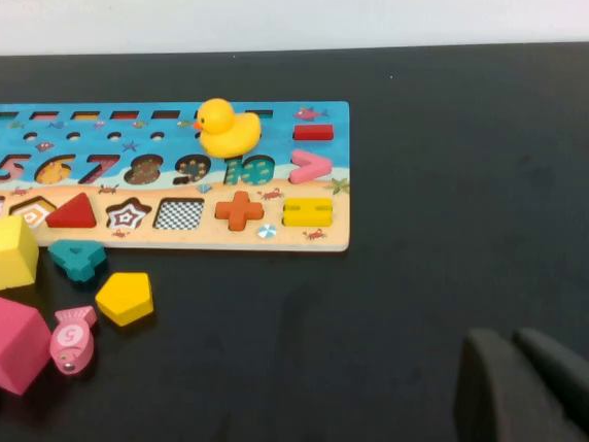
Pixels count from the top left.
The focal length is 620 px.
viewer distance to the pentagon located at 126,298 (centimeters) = 34.6
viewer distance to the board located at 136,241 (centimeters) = 39.4
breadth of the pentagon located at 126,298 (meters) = 0.030
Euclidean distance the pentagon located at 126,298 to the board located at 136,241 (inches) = 2.2
